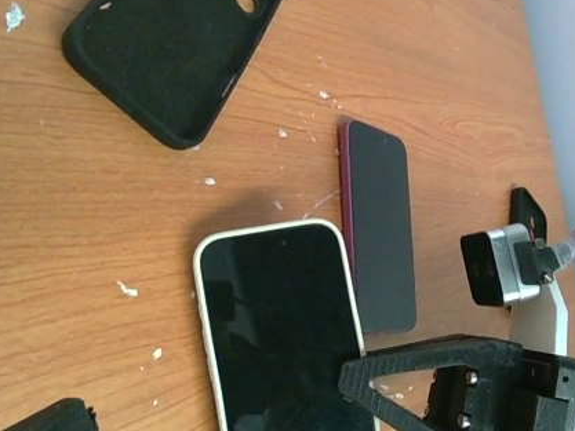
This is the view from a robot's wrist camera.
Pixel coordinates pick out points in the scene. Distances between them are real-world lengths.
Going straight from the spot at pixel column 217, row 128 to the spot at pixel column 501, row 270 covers 168 mm.
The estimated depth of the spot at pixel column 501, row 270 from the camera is 267 mm.
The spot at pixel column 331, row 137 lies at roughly 369 mm from the camera.
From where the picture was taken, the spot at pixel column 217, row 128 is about 298 mm away.
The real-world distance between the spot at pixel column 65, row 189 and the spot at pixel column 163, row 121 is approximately 57 mm.
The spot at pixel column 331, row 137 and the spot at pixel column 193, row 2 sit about 123 mm from each other.
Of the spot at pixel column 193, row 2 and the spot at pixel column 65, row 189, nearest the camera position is the spot at pixel column 65, row 189.
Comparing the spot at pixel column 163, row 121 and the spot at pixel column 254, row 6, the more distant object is the spot at pixel column 254, row 6.
